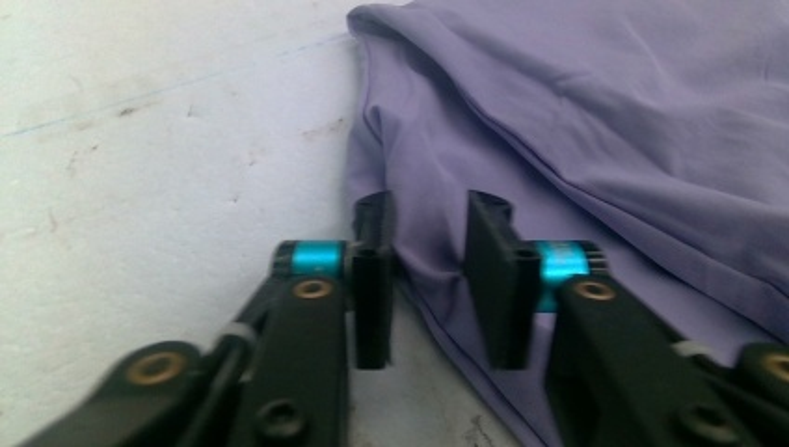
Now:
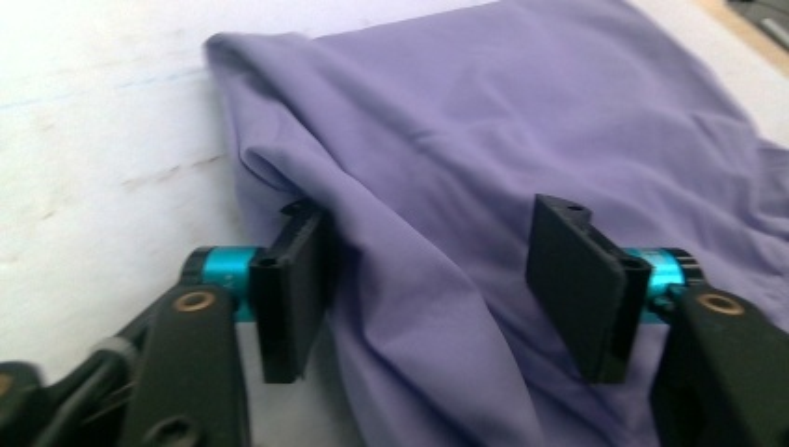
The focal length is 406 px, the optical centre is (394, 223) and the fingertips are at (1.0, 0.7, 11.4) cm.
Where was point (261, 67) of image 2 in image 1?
[399, 31]
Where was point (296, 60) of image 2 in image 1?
[433, 20]
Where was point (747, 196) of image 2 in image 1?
out of view
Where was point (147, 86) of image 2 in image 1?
[301, 53]
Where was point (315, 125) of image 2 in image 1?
[455, 78]
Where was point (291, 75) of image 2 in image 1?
[428, 34]
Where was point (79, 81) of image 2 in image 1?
[247, 53]
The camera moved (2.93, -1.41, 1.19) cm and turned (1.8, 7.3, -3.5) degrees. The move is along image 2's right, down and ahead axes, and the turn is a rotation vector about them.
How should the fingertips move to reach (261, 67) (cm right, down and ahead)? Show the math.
In image 1: (399, 31)
Lens distortion: small
With the camera's turn undone = (399, 31) rotated by (-1.8, -7.3, 3.5) degrees = (359, 45)
Shift in x = 359 - 261 = 98 px
Pixels from centre = 359 - 394 = -35 px
Depth = (focal length × move right - pixels from centre × move ahead) / shift = (406 × 2.93 - (-35) × 1.19) / 98 = (1189.58 - (-41.65)) / 98 = 1231.23 / 98 = 12.6 cm
Right of the camera = (x - centre x) × depth / focal length = (261 - 394) × 12.6 / 406 = -4.1 cm
Down from the camera = (y - centre y) × depth / focal length = (67 - 223) × 12.6 / 406 = -4.8 cm
From the fingertips = (right, down, depth) - fingertips = (-4.1, -4.8, 12.6) - (1.0, 0.7, 11.4) = (-5.1, -5.5, 1.2) cm
Between the fingers? no
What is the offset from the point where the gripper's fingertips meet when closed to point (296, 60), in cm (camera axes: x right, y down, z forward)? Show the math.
In image 1: (433, 20)
Lens distortion: small
With the camera's turn undone = (433, 20) rotated by (-1.8, -7.3, 3.5) degrees = (393, 38)
Shift in x = 393 - 296 = 97 px
Pixels from centre = 393 - 394 = -1 px
Depth = (focal length × move right - pixels from centre × move ahead) / shift = (406 × 2.93 - (-1) × 1.19) / 97 = (1189.58 - (-1.19)) / 97 = 1190.77 / 97 = 12.3 cm
Right of the camera = (x - centre x) × depth / focal length = (296 - 394) × 12.3 / 406 = -3.0 cm
Down from the camera = (y - centre y) × depth / focal length = (60 - 223) × 12.3 / 406 = -4.9 cm
From the fingertips = (right, down, depth) - fingertips = (-3.0, -4.9, 12.3) - (1.0, 0.7, 11.4) = (-4.0, -5.6, 0.9) cm
Between the fingers? no
